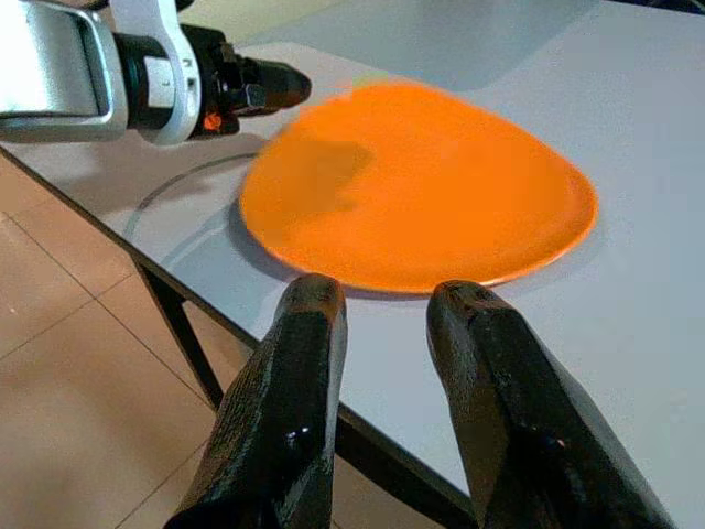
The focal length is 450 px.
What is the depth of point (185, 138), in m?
0.251
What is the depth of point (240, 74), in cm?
24.9
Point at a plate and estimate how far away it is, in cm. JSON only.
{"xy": [419, 182], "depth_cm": 31.8}
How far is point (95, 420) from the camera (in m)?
0.898
